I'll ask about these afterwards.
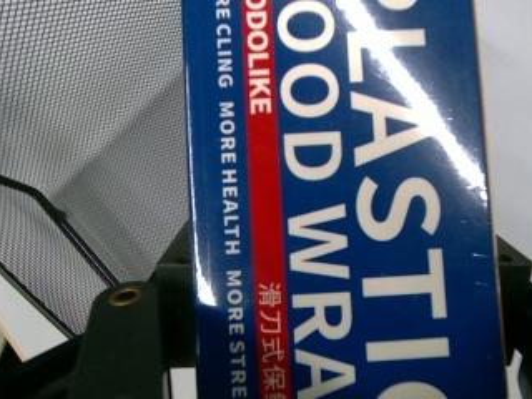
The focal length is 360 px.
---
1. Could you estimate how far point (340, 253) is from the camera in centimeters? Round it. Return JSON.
{"result_cm": 6}
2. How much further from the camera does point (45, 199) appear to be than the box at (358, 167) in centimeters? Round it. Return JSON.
{"result_cm": 26}
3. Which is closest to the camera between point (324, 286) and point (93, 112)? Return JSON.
{"result": "point (324, 286)"}
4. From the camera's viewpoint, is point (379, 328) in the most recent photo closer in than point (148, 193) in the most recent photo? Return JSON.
{"result": true}
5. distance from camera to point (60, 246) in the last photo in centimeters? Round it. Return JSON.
{"result_cm": 27}
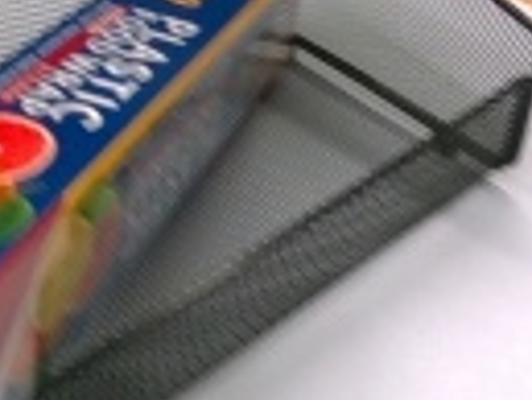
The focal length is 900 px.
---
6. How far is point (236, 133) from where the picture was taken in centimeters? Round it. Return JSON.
{"result_cm": 40}
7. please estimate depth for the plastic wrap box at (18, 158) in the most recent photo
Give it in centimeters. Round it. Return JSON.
{"result_cm": 24}
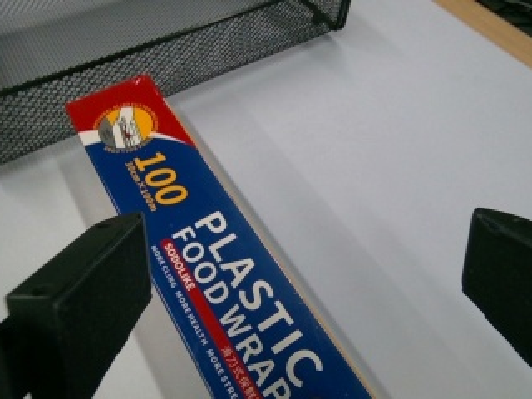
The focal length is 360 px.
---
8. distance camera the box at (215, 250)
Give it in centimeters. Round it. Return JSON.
{"result_cm": 16}
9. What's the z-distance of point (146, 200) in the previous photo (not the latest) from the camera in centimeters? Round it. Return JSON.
{"result_cm": 31}
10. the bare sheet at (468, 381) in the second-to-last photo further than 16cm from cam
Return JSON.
{"result": true}
